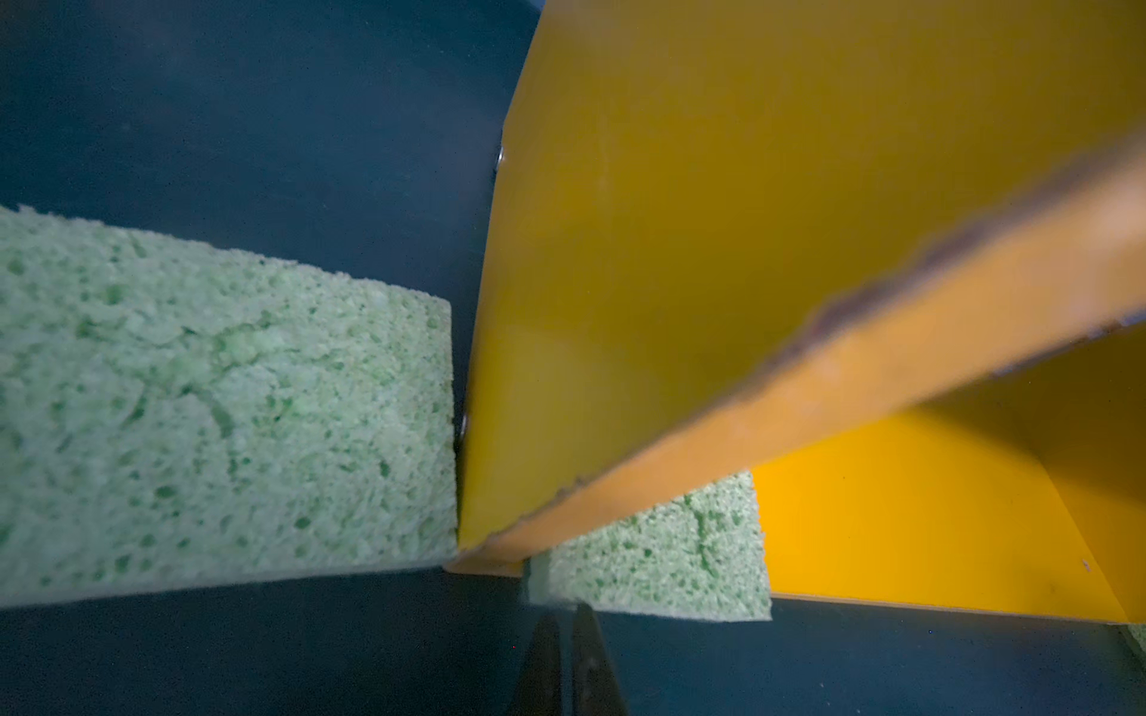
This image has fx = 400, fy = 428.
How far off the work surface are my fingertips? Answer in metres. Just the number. 0.021
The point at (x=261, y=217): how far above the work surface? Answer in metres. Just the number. 0.000
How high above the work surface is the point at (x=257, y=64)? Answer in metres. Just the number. 0.000
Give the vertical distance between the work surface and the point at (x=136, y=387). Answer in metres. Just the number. 0.022
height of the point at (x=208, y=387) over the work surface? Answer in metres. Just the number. 0.022
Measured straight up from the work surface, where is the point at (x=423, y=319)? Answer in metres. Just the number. 0.021
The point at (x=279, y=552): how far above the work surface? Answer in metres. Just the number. 0.020
